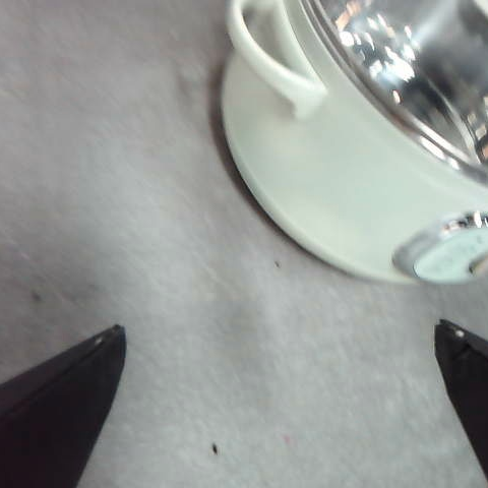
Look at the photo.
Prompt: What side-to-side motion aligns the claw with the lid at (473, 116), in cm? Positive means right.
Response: 16.6

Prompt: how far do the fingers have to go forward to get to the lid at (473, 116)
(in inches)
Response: 11.8

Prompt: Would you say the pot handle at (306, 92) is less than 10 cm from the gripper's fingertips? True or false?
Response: False.

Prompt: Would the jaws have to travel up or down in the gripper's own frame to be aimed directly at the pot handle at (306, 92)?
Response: up

